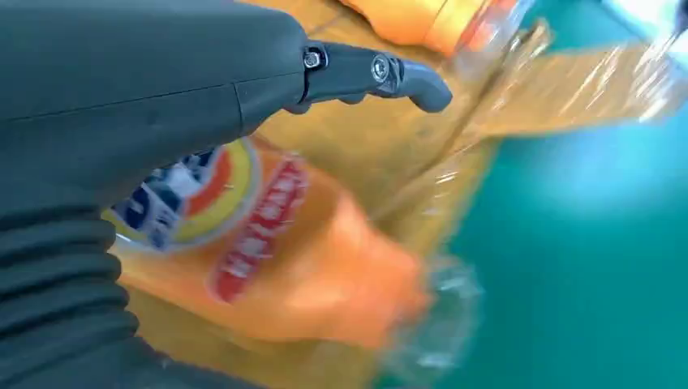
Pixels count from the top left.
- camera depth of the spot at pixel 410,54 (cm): 24.1
